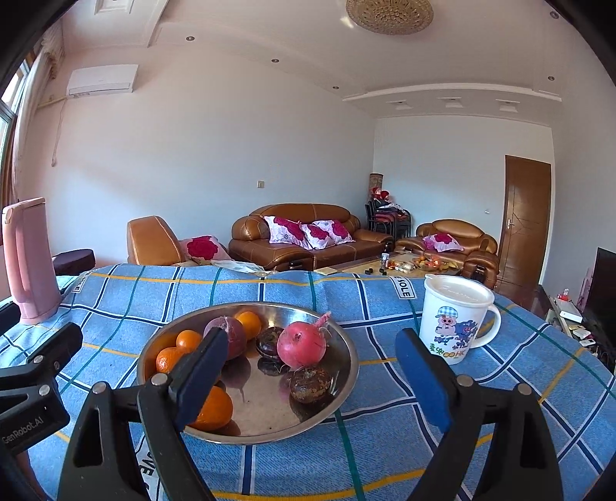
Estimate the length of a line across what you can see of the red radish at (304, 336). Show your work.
Actual size ≈ 4.7 cm
Edge pixels: (300, 321), (313, 365)
Apparent size = √((313 - 300)² + (365 - 321)²) = 46 px
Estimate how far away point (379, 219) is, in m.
3.84
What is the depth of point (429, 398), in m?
0.07
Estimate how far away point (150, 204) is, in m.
1.96
